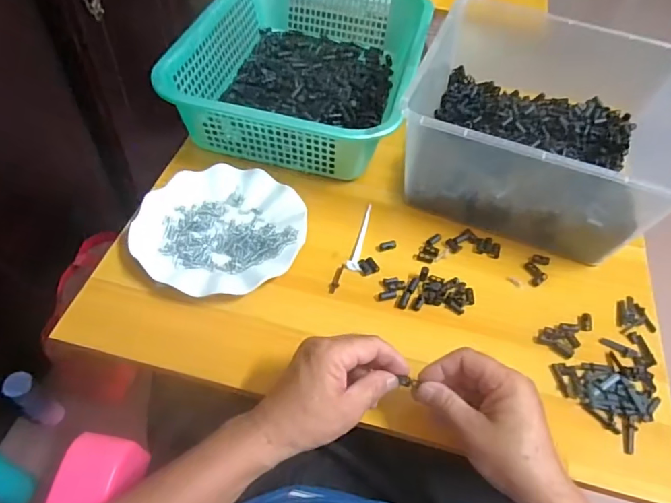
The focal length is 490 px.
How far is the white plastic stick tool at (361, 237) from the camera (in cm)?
57.2
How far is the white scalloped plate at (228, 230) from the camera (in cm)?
55.0
